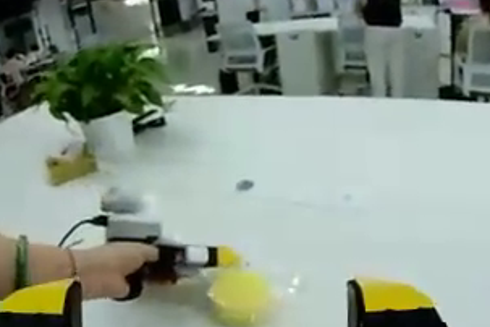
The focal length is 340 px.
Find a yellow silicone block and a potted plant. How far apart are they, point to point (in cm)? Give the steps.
Yellow silicone block: at (240, 293), depth: about 38.9 cm
Potted plant: at (107, 83), depth: about 86.8 cm
Gap in the image plane: about 45.5 cm
Depth gap = 86.8 - 38.9 = 47.9 cm
Distance = sqrt(gap in the image plane^2 + depth gap^2) = sqrt(45.5^2 + 47.9^2) = 66.1 cm
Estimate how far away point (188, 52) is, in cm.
573.5
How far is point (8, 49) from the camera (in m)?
5.078
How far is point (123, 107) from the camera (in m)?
0.877
